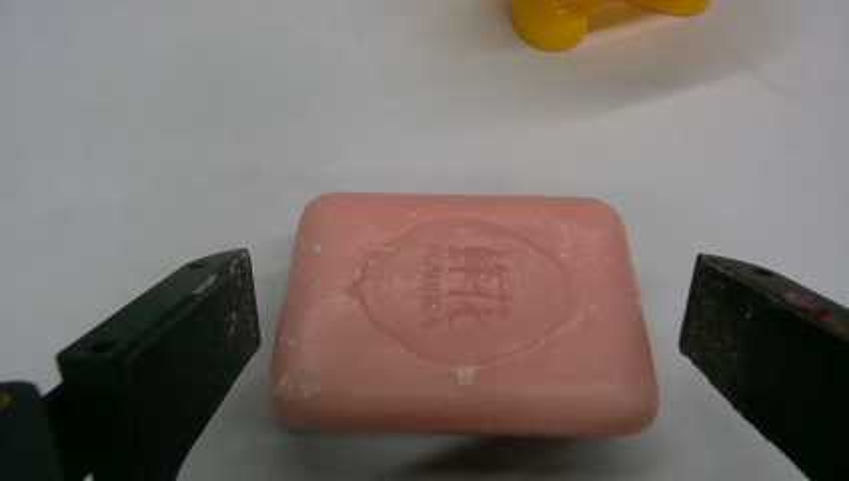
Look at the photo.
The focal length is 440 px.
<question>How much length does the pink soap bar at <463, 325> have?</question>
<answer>approximately 74 millimeters</answer>
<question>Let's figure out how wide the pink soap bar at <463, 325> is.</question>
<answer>approximately 50 millimeters</answer>
